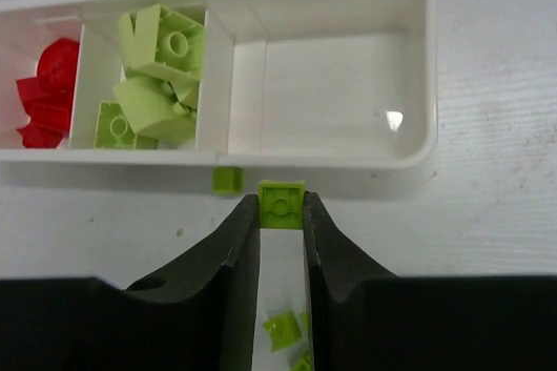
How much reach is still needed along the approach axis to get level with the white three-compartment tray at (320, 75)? 115 mm
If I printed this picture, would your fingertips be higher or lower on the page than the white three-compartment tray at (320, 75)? lower
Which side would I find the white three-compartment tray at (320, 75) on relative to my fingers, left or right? right
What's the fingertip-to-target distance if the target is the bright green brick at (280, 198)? 6 mm
